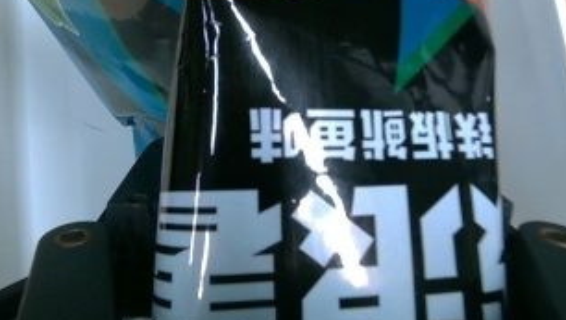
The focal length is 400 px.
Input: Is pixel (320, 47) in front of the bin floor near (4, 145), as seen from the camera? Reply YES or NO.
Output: YES
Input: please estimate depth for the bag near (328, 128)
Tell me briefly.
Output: Approximately 6 cm.
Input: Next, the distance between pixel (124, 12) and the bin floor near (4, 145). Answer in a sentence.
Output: They're about 10 cm apart.
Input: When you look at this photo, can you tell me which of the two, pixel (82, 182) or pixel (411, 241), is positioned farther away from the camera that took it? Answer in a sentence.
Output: Pixel (82, 182) is the farther one.
